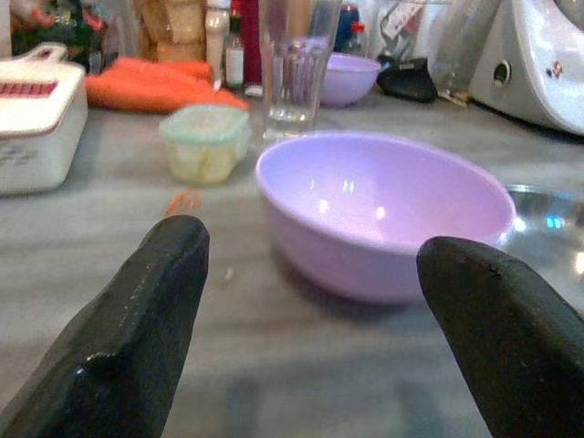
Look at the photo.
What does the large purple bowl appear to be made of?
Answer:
It appears to be made of smooth, glossy plastic.
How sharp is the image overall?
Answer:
Rather soft and slightly blurred.
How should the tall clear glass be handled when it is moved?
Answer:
It should be gripped gently and kept upright, as it may be fragile and could tip over.
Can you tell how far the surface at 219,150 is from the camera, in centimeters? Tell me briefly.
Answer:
29.5 cm, roughly.
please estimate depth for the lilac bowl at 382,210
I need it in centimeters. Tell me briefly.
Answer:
Approximately 26.0 cm.
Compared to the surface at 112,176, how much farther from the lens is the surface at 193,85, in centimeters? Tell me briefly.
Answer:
Looks like 17.3 cm.
